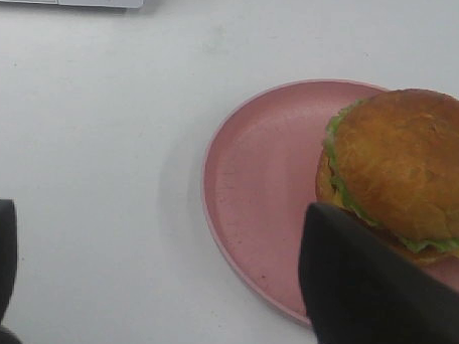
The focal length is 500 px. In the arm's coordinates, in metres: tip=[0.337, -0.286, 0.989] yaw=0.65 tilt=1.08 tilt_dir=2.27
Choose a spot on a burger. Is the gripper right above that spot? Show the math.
Burger: at (409, 170)
Where the gripper would land: below the picture
Gap right in the picture ≈ 0.131 m
Gap up in the picture ≈ 0.104 m
Picture right, in the arm's axes = (cos(yaw), sin(yaw)) = (cos(0.65), sin(0.65)) = (0.796, 0.605)
Picture up, in the arm's axes = (-sin(yaw), cos(yaw)) = (-0.605, 0.796)
Move = gap right × picture right + gap up × picture up = 0.131 × (0.796, 0.605) + 0.104 × (-0.605, 0.796) = (0.041, 0.162) m
Goal = tip + move = (0.337, -0.286) + (0.041, 0.162) = (0.378, -0.124) m
Length of the move = √(0.041² + 0.162²) = 0.167 m
Lined up (within 0.02 m)? 0.167 ≥ 0.02, so no
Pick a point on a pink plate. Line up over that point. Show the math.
Pink plate: at (263, 175)
Where the gripper would land: below the picture
Gap right in the picture ≈ 0.064 m
Gap up in the picture ≈ 0.162 m
Picture right, in the arm's axes = (cos(yaw), sin(yaw)) = (cos(0.65), sin(0.65)) = (0.796, 0.605)
Picture up, in the arm's axes = (-sin(yaw), cos(yaw)) = (-0.605, 0.796)
Move = gap right × picture right + gap up × picture up = 0.064 × (0.796, 0.605) + 0.162 × (-0.605, 0.796) = (-0.047, 0.168) m
Goal = tip + move = (0.337, -0.286) + (-0.047, 0.168) = (0.290, -0.118) m
Length of the move = √((-0.047)² + 0.168²) = 0.174 m
Lined up before the move (within 0.02 m)? 0.174 ≥ 0.02, so no
